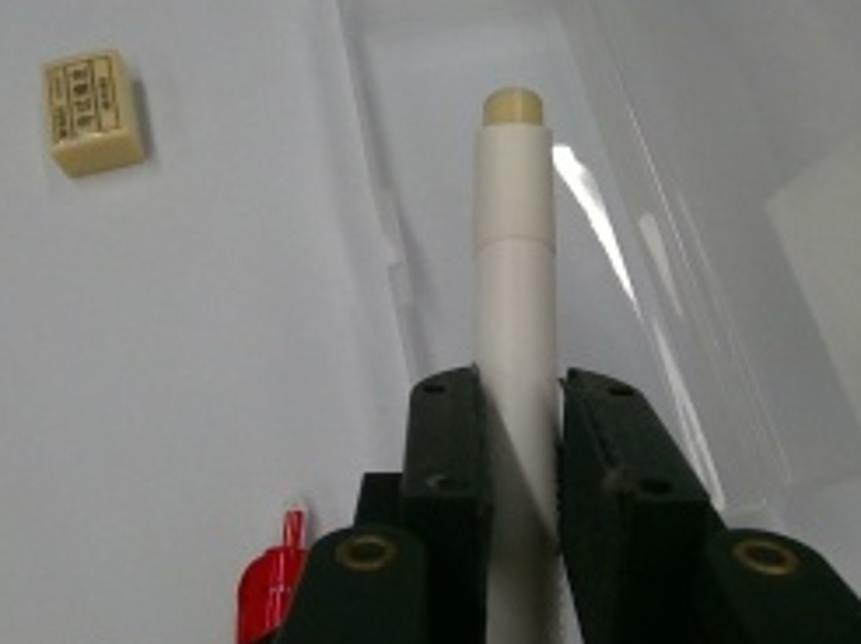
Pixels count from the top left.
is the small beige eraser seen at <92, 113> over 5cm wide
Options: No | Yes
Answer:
No
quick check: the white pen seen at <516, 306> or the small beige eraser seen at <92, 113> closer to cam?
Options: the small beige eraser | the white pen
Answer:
the white pen
